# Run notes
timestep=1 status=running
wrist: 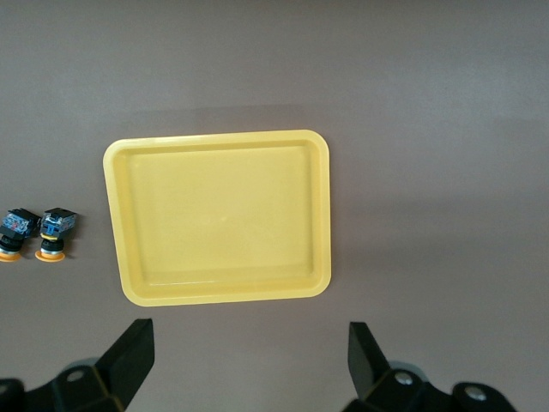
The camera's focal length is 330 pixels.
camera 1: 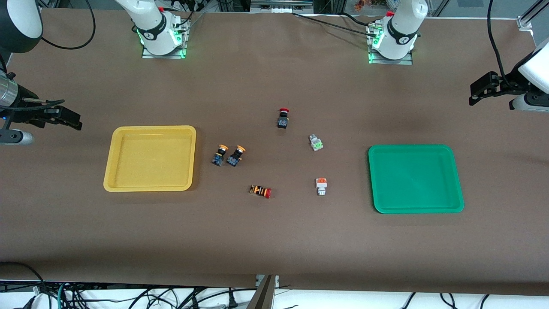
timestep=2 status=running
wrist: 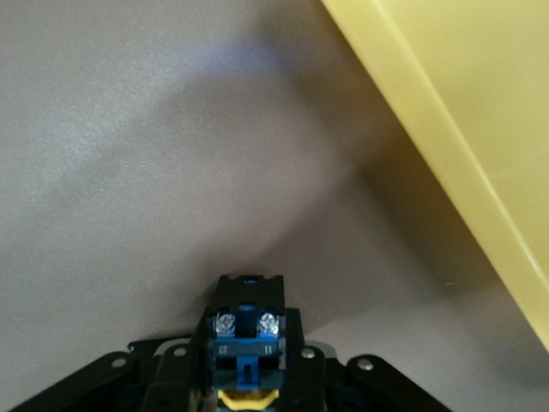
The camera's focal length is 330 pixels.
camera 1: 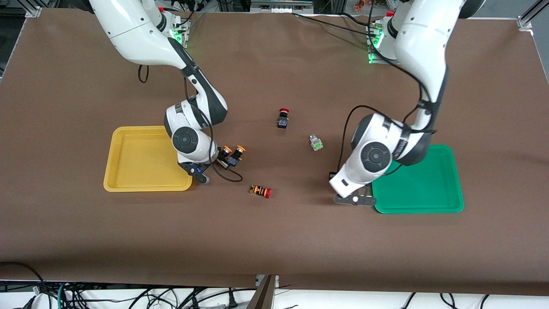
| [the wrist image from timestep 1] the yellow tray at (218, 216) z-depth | 0.535 m |
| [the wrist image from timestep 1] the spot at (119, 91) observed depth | 0.494 m |
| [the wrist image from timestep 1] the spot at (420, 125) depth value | 0.517 m |
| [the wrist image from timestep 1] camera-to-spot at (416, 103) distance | 0.511 m |
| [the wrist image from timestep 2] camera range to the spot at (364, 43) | 0.101 m |
